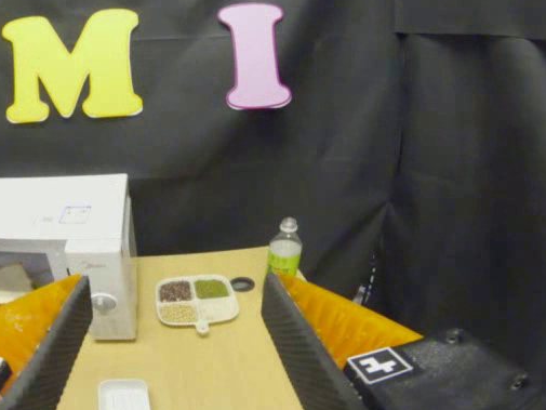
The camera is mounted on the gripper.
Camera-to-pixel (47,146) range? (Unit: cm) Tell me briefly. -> 71.5 cm, roughly.
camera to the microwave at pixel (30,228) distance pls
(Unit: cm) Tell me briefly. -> Depth: 41.9 cm.
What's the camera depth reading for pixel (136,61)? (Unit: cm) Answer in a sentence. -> That's 71.4 cm.
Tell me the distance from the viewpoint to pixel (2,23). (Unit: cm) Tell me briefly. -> Close to 52.9 cm.
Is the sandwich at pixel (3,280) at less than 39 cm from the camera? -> no
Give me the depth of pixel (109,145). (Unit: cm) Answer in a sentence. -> I'd estimate 77.2 cm.
